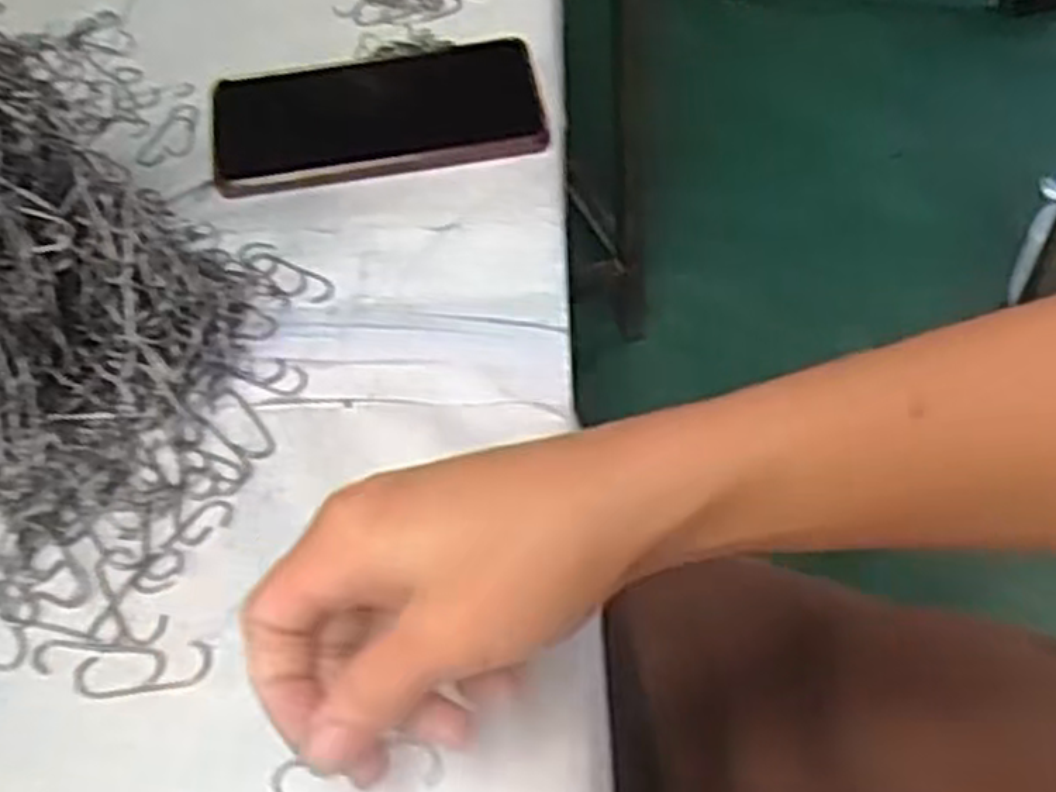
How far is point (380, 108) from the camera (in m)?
0.534
